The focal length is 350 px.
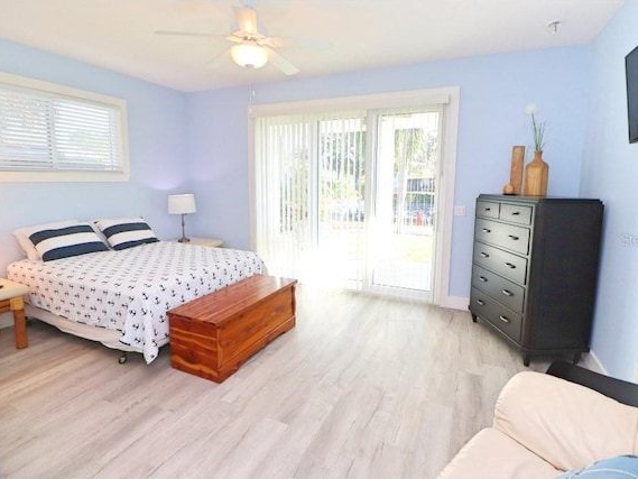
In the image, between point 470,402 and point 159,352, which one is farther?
point 159,352

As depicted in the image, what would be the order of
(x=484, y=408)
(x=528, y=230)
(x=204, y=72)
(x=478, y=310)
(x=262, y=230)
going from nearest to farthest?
1. (x=484, y=408)
2. (x=528, y=230)
3. (x=478, y=310)
4. (x=204, y=72)
5. (x=262, y=230)

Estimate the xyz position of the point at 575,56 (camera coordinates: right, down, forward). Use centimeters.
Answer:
(224, -159, 300)

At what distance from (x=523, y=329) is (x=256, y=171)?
3463 millimetres

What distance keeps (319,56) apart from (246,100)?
145cm

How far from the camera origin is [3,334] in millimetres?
3103

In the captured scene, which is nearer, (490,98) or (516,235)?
(516,235)

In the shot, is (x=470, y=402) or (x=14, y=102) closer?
(x=470, y=402)

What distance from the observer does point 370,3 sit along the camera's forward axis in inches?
94.5

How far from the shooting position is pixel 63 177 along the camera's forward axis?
3.64m

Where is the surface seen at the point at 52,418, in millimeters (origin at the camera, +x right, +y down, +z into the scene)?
(-1479, 996, 1997)

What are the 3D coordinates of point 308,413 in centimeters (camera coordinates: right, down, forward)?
(-6, 101, 204)

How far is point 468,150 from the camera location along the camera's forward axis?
346 cm

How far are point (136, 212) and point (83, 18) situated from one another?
220cm

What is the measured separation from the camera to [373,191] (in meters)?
3.98

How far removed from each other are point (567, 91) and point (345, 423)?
3.29 metres

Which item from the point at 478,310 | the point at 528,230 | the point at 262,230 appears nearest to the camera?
the point at 528,230

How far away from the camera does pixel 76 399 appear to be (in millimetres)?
2173

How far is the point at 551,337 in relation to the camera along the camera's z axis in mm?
2491

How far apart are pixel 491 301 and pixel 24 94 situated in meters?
4.59

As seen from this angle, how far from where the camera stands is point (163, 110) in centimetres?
463

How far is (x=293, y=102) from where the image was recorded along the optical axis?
4.21 m

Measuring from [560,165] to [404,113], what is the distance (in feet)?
5.13
